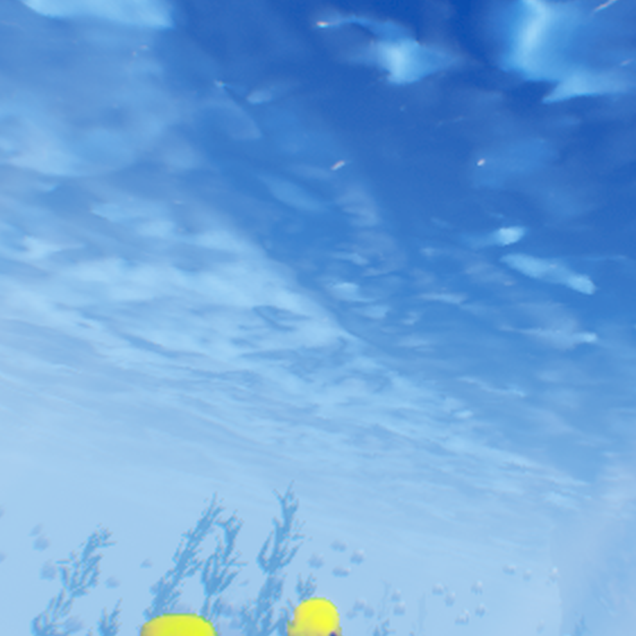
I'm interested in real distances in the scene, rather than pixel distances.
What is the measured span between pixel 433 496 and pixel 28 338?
69.1 feet

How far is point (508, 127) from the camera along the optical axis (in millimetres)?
11137

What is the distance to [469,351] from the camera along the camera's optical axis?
19891mm

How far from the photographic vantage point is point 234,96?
12.8 metres

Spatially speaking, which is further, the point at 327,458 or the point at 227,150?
the point at 327,458

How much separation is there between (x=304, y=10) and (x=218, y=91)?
2.91 meters

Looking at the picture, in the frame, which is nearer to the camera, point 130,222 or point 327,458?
point 130,222

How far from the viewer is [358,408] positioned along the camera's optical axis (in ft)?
91.8

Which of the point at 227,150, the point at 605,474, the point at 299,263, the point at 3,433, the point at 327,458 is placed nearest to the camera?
the point at 227,150

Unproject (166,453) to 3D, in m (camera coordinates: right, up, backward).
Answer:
(-8.86, -8.30, -48.78)

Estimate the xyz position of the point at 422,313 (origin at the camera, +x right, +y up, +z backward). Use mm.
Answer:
(2783, 151, -18535)

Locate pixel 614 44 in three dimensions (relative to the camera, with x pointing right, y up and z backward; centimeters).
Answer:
(396, 368, -892)

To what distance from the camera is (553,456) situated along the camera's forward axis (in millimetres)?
26573

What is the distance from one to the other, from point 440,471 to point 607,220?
23090 millimetres

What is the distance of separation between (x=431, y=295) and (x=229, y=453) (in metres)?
28.0

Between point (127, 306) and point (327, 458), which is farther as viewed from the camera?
point (327, 458)

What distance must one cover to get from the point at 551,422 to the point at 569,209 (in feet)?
40.7

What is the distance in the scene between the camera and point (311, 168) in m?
14.1

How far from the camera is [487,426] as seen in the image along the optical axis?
25.6 m

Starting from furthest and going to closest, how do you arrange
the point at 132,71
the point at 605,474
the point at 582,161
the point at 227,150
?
1. the point at 605,474
2. the point at 227,150
3. the point at 132,71
4. the point at 582,161

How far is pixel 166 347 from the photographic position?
27694 millimetres

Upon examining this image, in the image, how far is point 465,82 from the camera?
10.6 meters

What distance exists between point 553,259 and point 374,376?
425 inches
